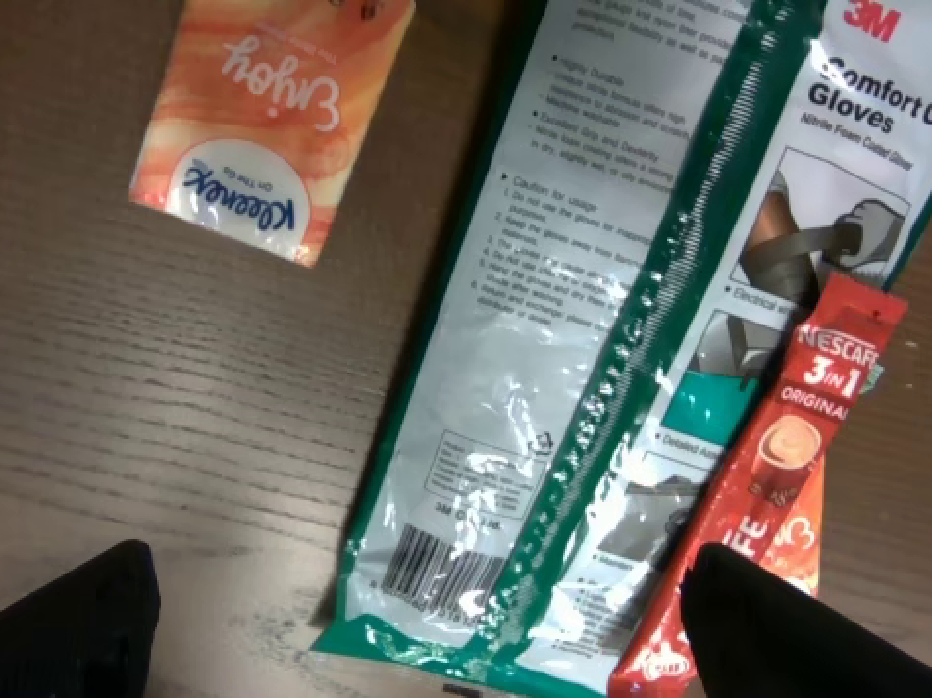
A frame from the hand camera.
Compared with the jaws, is the teal packet on the left or the right?

right

Robot self-check: advance 190 millimeters in gripper direction; still short of the teal packet?

no

